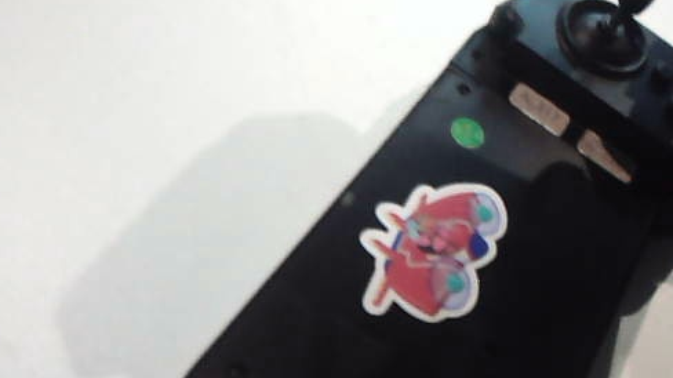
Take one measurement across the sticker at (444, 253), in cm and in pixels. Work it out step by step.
Actual span ≈ 3.4 cm
Opposite edges: (375, 256), (496, 251)
Apparent span = sqrt((496 - 375)^2 + (256 - 251)^2) = 121 px
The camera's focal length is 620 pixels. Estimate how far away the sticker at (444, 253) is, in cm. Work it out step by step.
Distance from the camera = focal length * actual span / apparent span = 620 * 3.4 / 121 = 17.4 cm
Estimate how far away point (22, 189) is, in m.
0.166
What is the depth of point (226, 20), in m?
0.205
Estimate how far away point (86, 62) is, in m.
0.184
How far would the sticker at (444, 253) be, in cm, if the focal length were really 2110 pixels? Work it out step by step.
Distance from the camera = focal length * actual span / apparent span = 2110 * 3.4 / 121 = 59.3 cm
